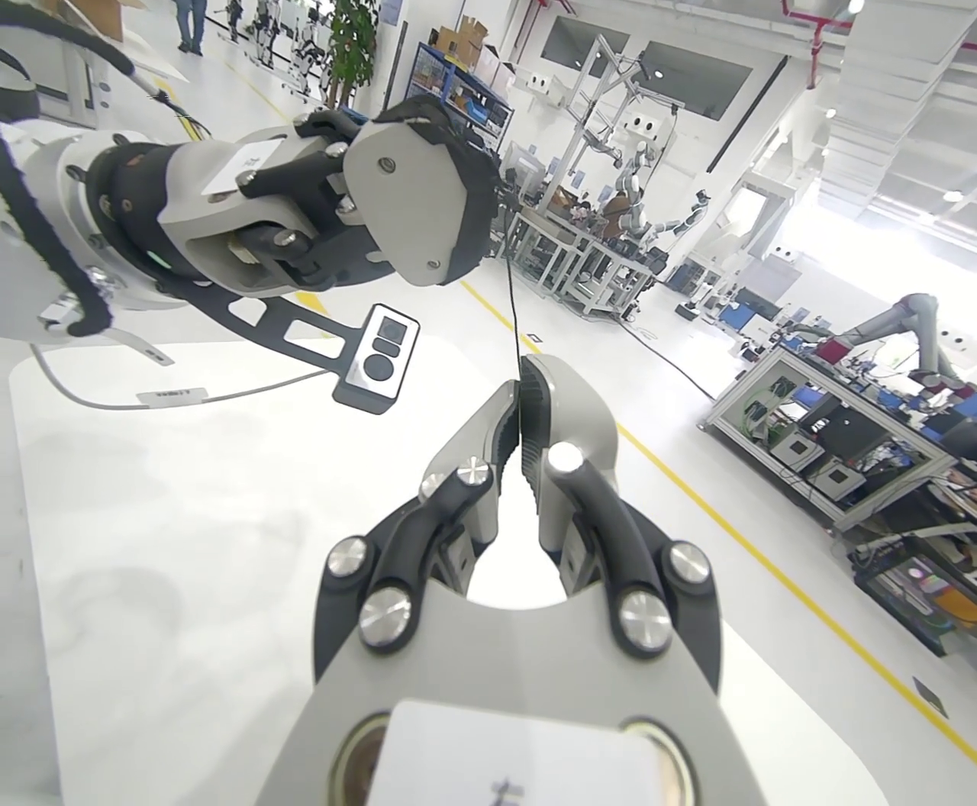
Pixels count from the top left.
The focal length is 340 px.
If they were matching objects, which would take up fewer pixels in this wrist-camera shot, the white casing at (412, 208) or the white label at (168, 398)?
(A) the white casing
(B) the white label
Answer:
B
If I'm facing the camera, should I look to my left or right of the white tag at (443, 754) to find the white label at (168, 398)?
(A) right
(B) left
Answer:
A
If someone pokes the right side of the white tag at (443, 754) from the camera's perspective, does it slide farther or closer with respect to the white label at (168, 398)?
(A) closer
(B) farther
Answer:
A
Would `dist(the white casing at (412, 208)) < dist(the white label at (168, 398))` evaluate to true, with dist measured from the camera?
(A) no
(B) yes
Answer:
B
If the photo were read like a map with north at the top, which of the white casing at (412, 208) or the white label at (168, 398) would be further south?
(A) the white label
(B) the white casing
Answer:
A
